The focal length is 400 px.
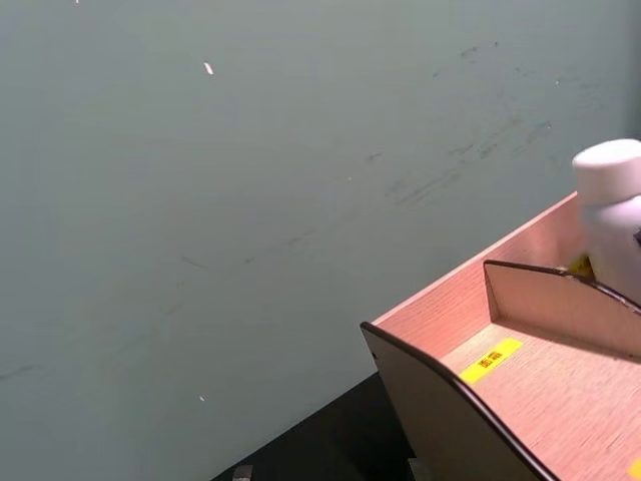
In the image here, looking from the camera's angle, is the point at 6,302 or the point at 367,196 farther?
the point at 367,196

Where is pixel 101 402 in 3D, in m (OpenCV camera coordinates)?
(-0.199, 0.151, 0.352)

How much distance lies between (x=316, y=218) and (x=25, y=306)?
0.263 m

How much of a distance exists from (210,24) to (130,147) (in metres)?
0.128

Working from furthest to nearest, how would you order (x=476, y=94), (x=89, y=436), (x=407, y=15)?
(x=476, y=94) > (x=407, y=15) > (x=89, y=436)

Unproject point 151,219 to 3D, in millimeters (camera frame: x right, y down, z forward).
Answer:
(-150, -13, 347)

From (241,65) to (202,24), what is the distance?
1.80 inches

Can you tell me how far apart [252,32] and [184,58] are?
0.066 metres

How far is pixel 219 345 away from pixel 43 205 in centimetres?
19.3

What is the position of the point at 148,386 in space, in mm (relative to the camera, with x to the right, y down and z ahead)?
(-161, 141, 364)

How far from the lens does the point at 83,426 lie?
349mm

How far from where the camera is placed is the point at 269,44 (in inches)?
14.26

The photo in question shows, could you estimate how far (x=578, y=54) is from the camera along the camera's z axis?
48.9 centimetres

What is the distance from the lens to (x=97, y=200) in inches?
13.02

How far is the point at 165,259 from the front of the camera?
1.165 feet

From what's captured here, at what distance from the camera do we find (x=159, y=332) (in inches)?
14.23

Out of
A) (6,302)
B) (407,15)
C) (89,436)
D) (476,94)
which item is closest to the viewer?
(6,302)

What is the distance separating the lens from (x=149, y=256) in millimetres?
350

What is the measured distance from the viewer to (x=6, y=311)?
319mm

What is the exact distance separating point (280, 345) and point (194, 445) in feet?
0.418

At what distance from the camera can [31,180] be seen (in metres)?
0.313

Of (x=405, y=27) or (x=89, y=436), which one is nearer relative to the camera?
(x=89, y=436)

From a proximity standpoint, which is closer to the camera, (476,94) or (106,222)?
(106,222)
